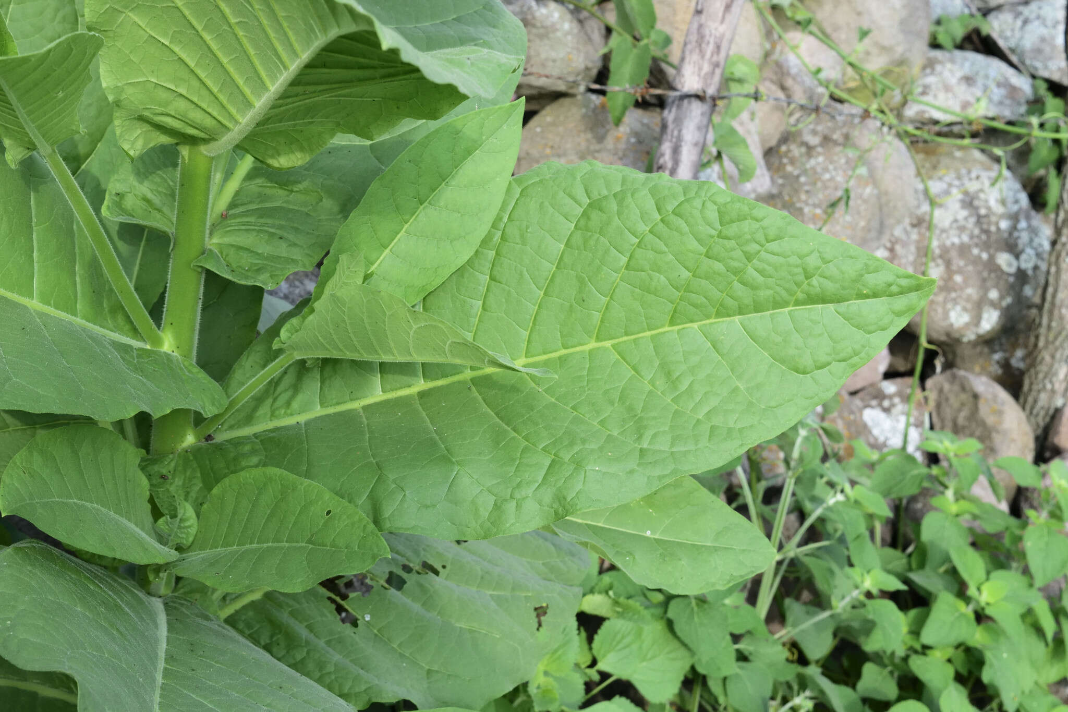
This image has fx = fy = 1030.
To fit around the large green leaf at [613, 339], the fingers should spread 0.181 m.
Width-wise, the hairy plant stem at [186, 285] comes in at 0.021 m.
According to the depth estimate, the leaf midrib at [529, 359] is 0.574 m from the camera.
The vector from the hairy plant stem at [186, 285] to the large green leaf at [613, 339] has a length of 0.249 m.
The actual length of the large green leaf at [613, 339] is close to 0.400 m.
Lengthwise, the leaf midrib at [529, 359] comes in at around 0.417 m.
